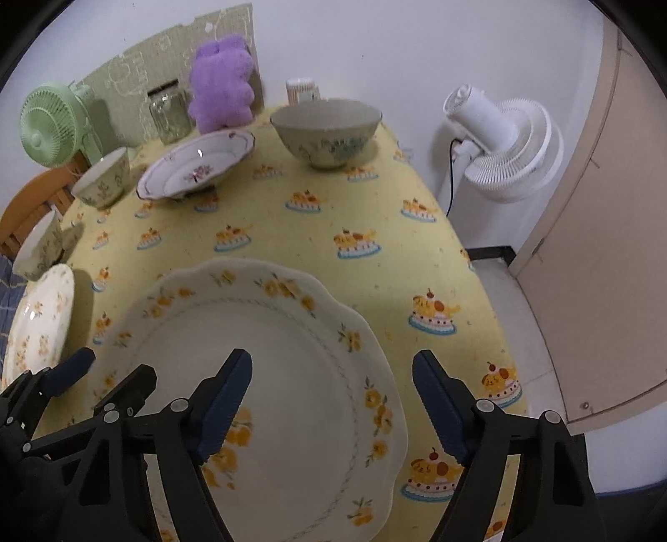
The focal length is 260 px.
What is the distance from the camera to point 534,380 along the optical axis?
78.1 cm

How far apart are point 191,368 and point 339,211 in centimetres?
19.2

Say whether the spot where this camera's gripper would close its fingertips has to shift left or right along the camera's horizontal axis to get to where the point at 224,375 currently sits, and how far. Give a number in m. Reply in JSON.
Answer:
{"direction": "left", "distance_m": 0.043}

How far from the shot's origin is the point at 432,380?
0.089 meters

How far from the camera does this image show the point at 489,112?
35.3 centimetres

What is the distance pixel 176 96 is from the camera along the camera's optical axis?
347 millimetres

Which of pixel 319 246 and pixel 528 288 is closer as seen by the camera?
pixel 319 246

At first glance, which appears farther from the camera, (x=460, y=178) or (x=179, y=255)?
(x=460, y=178)

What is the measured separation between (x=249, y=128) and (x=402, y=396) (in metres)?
0.484

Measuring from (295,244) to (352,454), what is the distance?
0.561 ft

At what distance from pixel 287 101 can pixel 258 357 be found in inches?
22.38

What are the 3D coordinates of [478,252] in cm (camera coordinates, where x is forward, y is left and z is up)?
(107.8, -69.9, 16.0)

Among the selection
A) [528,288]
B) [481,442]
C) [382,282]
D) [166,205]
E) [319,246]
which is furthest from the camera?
[528,288]

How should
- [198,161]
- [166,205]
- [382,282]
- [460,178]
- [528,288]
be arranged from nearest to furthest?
1. [382,282]
2. [166,205]
3. [198,161]
4. [460,178]
5. [528,288]

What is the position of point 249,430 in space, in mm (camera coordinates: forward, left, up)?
(134, 50, -89)

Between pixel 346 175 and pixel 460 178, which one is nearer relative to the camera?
pixel 346 175

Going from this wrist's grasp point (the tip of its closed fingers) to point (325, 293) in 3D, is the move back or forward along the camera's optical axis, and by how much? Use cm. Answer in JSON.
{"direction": "forward", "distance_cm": 2.5}

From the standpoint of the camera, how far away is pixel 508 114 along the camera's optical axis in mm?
374

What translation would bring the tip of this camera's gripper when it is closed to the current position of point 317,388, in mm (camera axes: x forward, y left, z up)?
(14, 10, -25)

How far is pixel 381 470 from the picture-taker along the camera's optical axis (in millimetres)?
101

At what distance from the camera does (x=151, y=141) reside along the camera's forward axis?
0.454 metres

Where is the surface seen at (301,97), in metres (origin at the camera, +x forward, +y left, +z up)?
(0.398, 0.058, 0.364)

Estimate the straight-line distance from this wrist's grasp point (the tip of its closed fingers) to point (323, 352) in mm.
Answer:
22

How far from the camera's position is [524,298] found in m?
0.996

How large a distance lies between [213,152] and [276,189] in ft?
0.541

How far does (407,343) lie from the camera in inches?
6.66

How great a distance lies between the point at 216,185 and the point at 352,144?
0.575 feet
